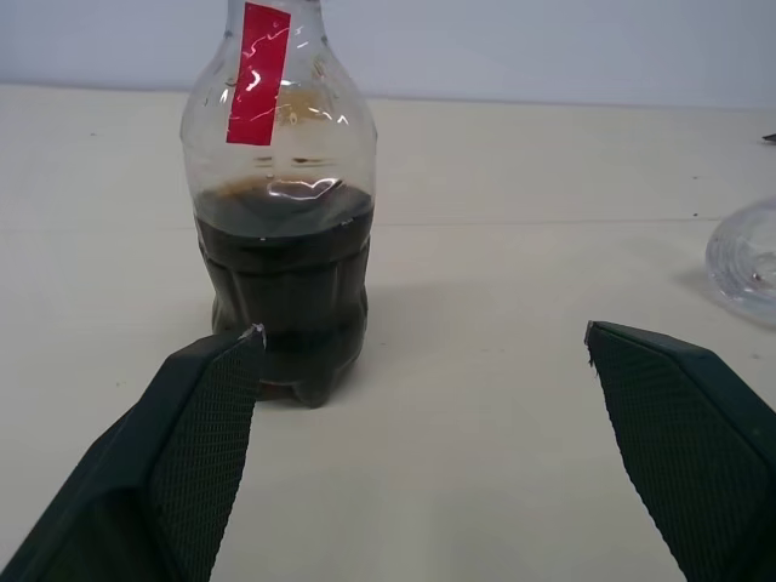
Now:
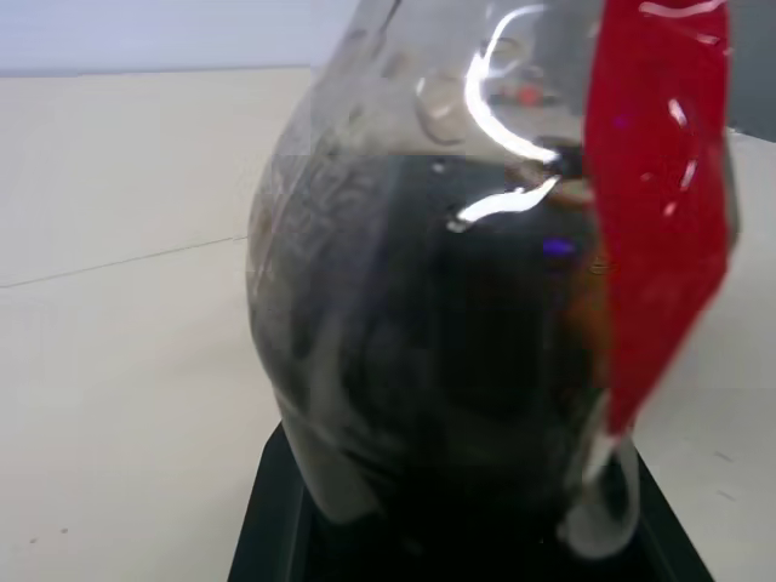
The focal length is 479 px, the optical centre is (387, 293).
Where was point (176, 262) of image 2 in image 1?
[497, 221]
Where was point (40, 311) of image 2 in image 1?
[418, 234]
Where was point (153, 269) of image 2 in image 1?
[483, 223]
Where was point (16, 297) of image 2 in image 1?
[400, 224]
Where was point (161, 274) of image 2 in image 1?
[490, 226]
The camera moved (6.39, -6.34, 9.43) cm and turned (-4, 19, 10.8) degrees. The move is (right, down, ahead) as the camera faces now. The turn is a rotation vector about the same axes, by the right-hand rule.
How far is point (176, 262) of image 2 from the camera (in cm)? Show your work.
Match in image 1: (497, 221)
Lens distortion: small
Corrected for the turn = (497, 221) rotated by (4, -19, -10.8) degrees = (319, 183)
Parallax in x = 319 - 176 = 143 px
Pixels from centre = 319 - 387 = -68 px
Depth = (focal length * move right - pixels from centre * move ahead) / parallax = (479 * 6.39 - (-68) * 9.43) / 143 = (3060.81 - (-641.24)) / 143 = 3702.05 / 143 = 25.9 cm
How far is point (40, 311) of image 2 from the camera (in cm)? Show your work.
Match in image 1: (418, 234)
Lens distortion: small
Corrected for the turn = (418, 234) rotated by (4, -19, -10.8) degrees = (241, 207)
Parallax in x = 241 - 40 = 201 px
Pixels from centre = 241 - 387 = -146 px
Depth = (focal length * move right - pixels from centre * move ahead) / parallax = (479 * 6.39 - (-146) * 9.43) / 201 = (3060.81 - (-1376.78)) / 201 = 4437.59 / 201 = 22.1 cm
